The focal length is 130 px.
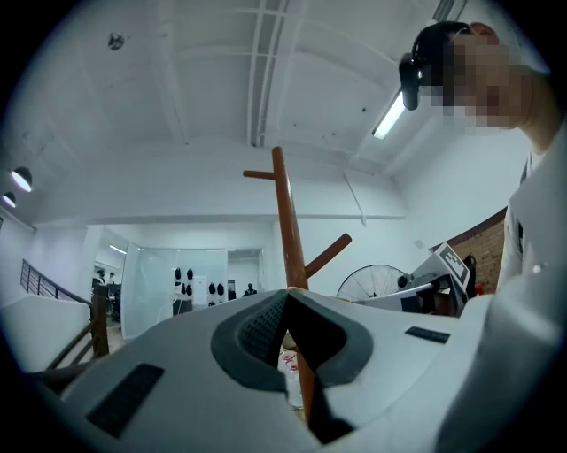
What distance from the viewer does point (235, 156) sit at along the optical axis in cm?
181.9

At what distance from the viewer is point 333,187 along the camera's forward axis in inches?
76.63

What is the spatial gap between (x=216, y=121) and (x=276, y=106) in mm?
982

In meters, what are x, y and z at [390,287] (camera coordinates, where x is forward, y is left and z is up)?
(1.002, -0.990, -0.583)

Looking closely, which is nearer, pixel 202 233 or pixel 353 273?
pixel 353 273

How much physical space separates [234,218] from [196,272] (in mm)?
2246

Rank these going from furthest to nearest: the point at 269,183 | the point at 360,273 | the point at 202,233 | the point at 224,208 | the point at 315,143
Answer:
the point at 202,233 > the point at 315,143 > the point at 269,183 > the point at 224,208 > the point at 360,273

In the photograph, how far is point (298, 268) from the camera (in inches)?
7.54

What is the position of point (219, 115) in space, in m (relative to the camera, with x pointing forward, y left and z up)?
(1.554, 0.984, 1.654)

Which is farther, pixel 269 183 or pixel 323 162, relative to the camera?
pixel 323 162

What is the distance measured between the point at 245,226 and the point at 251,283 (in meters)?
2.402

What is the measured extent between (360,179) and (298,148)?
1.243m

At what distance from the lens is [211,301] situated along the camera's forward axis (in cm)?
252.3

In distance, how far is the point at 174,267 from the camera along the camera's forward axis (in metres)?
2.609

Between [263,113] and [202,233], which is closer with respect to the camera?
[263,113]

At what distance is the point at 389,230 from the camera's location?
1901 millimetres

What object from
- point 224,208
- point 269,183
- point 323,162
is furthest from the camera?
point 323,162

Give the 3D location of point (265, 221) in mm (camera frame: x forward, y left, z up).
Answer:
(1661, 244, 46)

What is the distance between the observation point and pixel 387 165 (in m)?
2.200

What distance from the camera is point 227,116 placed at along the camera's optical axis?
1594 mm

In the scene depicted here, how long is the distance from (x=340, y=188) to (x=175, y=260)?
3865 mm

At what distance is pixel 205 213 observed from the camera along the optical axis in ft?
4.476

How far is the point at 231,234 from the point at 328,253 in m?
3.373
